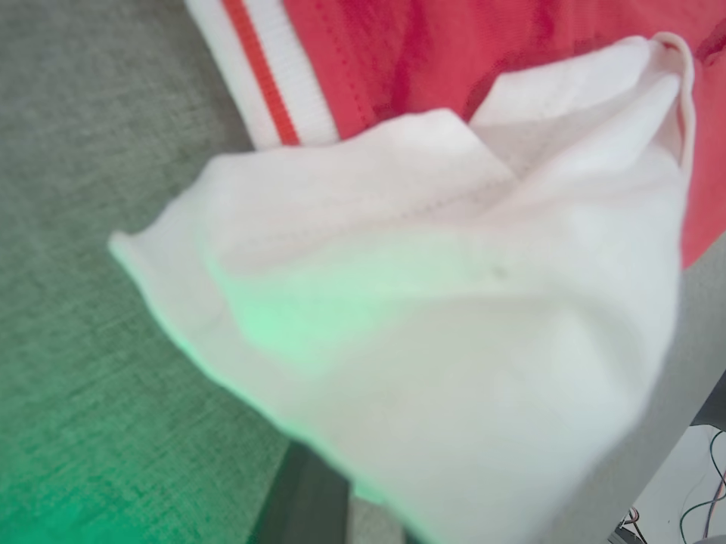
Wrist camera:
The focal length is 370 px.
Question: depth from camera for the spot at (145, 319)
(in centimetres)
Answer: 6.7 centimetres

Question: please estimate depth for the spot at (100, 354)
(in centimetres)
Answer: 6.6 centimetres

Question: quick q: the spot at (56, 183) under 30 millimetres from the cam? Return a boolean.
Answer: false

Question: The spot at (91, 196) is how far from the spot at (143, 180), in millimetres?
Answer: 8 millimetres

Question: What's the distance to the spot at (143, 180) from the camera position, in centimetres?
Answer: 6.5 centimetres

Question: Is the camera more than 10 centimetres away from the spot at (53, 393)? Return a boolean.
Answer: false

